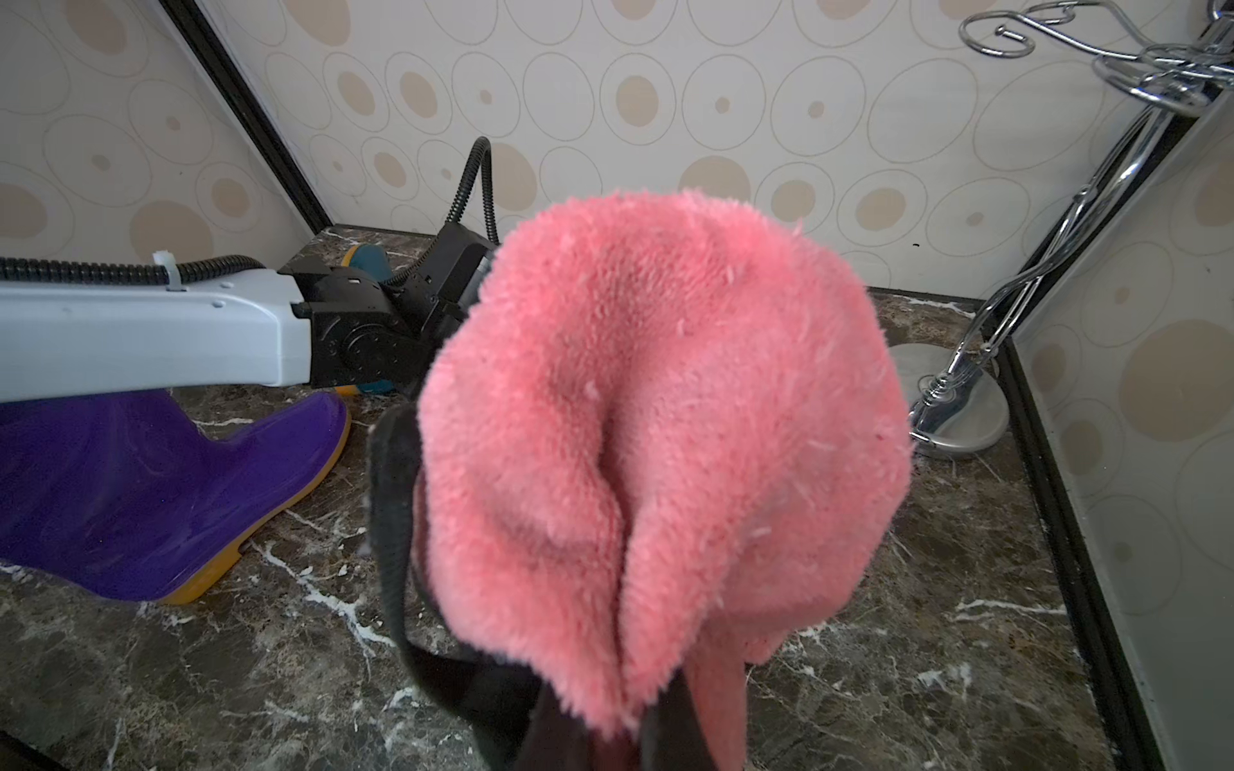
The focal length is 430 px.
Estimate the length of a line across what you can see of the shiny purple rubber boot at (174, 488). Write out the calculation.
Physical size ≈ 19.2 cm
Opposite edges: (174, 401), (174, 602)
Size in the image = 602 - 401 = 201 px
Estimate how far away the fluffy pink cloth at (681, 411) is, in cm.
6.9
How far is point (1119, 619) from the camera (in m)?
0.41
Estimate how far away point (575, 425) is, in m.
0.07
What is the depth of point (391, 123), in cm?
68.8
